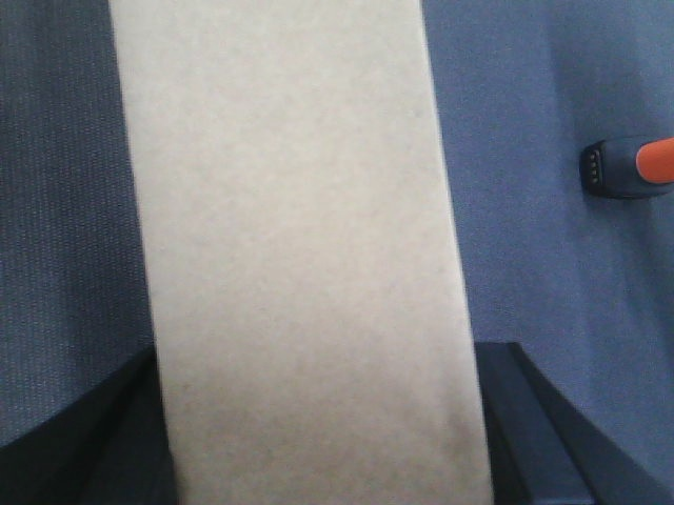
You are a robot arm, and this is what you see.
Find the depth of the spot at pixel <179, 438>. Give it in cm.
About 7.8 centimetres

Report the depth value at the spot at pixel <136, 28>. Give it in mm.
About 83 millimetres

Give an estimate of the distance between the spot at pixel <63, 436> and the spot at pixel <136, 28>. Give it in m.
About 0.061 metres

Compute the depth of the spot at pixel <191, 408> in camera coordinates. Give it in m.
About 0.079 metres

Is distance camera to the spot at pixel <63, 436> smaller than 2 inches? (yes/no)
No

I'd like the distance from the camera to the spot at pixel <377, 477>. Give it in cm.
About 7.6 centimetres

